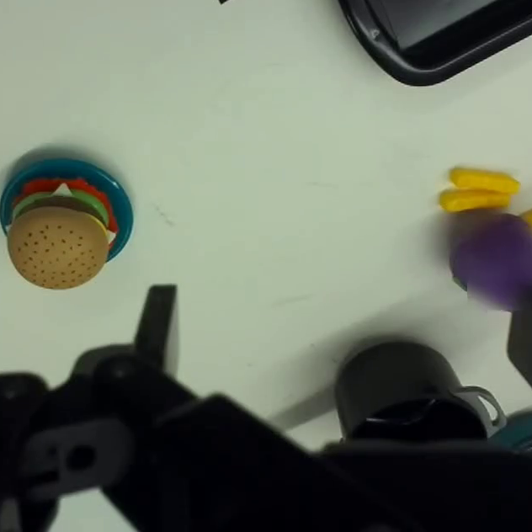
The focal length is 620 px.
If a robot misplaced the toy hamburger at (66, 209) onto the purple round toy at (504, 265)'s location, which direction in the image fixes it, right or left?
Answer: left
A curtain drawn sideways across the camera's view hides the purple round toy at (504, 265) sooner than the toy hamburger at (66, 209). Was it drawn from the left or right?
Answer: right
